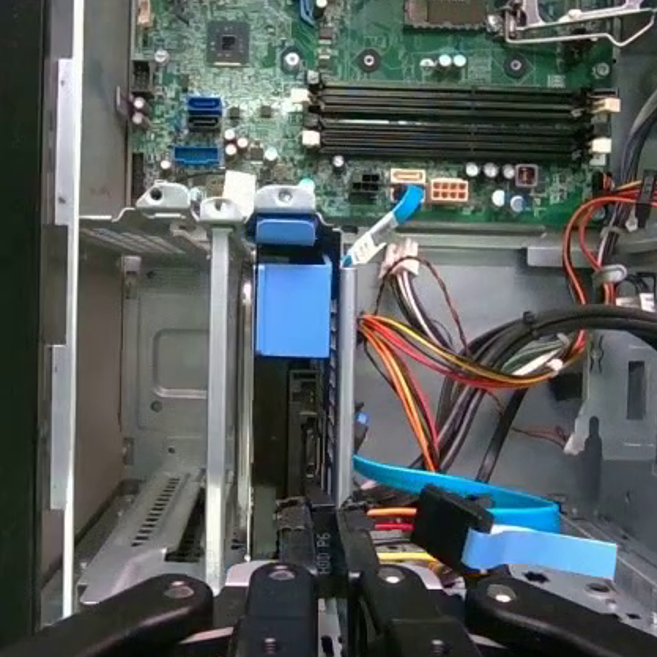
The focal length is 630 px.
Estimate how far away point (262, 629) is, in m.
0.092
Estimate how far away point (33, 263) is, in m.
0.159
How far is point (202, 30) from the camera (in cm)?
31.4
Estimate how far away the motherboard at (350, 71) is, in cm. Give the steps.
Actual size ≈ 24.1 cm
Endpoints: (133, 70), (612, 73)
Apparent size = √((612 − 133)² + (73 − 70)²) = 479 px
Depth = focal length × actual size ÷ apparent size = 630 × 24.1 ÷ 479 = 31.7 cm
